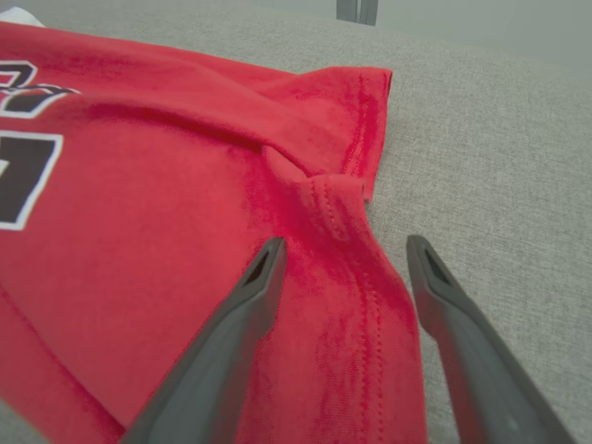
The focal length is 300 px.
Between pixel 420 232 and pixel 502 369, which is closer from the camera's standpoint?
pixel 502 369

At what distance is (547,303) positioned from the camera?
11.7cm

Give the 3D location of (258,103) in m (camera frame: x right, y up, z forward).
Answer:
(-0.019, 0.060, 0.157)

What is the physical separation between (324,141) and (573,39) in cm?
56.4

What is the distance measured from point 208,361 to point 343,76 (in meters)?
0.157

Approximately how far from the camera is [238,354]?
0.234 feet

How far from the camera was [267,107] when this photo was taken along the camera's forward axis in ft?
0.511

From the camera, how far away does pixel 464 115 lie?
0.615ft

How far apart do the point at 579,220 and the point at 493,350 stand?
0.429ft

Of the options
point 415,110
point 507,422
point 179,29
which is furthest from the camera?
point 179,29

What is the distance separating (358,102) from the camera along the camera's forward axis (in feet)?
0.547

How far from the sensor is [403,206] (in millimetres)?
148

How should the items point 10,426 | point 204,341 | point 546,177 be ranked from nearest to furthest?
point 204,341 < point 10,426 < point 546,177

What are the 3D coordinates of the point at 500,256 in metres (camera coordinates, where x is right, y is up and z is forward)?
(0.094, -0.016, 0.130)

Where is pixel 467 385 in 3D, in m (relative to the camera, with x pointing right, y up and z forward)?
(0.036, -0.035, 0.060)

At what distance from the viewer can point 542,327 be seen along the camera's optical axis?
11.2 centimetres

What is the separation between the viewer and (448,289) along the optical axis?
0.261 ft

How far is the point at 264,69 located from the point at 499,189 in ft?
0.507

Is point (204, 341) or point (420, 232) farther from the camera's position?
point (420, 232)

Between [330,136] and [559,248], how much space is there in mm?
125

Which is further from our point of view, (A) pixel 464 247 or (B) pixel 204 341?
(A) pixel 464 247

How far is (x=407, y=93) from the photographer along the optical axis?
0.665 feet

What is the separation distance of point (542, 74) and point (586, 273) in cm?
19.7
